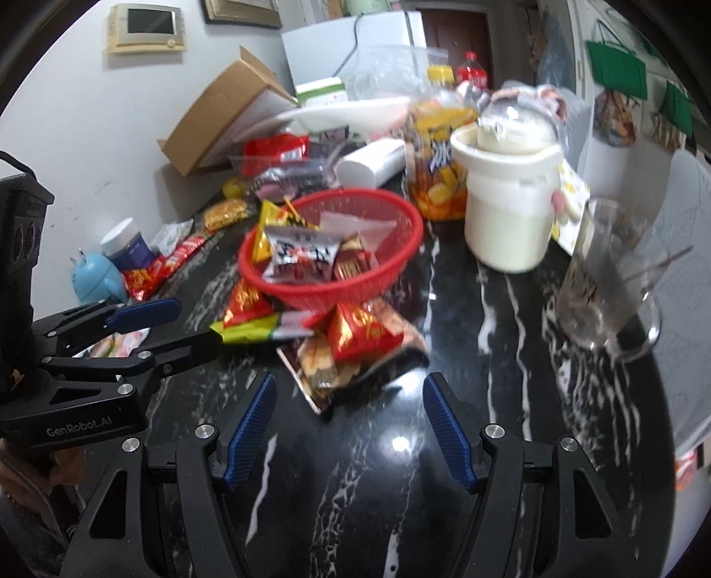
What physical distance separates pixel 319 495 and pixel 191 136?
545mm

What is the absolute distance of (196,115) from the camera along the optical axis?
0.341 m

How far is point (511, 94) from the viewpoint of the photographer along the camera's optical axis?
0.406 metres

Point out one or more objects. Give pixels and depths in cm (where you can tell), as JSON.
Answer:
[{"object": "glass mug", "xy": [604, 284]}, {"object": "red mesh basket", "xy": [391, 266]}, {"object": "cream jar", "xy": [507, 195], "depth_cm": 18.5}, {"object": "white peanut packet", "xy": [302, 255], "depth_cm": 23.9}]

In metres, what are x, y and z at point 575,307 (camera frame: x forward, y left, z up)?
(0.168, -0.185, -0.003)

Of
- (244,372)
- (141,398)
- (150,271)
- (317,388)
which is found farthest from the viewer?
(150,271)

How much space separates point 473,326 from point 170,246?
0.470 meters

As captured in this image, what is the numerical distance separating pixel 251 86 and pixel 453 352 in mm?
483

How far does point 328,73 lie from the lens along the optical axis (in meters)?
0.722

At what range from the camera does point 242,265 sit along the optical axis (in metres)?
0.236

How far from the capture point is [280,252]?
0.233m

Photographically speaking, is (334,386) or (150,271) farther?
(150,271)

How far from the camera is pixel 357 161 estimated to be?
384mm

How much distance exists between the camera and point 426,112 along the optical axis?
0.781ft

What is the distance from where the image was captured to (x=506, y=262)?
0.238 m

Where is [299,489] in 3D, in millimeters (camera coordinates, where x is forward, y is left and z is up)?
(153, 34, -126)

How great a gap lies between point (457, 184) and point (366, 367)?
9.68 inches

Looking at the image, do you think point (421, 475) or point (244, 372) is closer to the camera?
point (421, 475)
